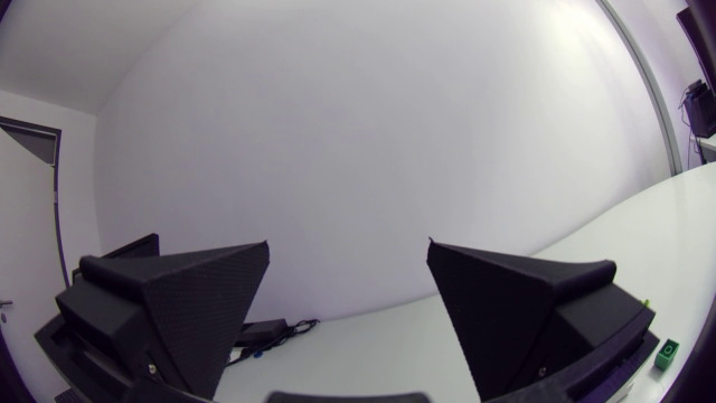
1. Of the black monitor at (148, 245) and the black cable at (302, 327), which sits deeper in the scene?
the black cable
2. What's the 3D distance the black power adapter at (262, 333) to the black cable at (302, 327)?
15.8 centimeters
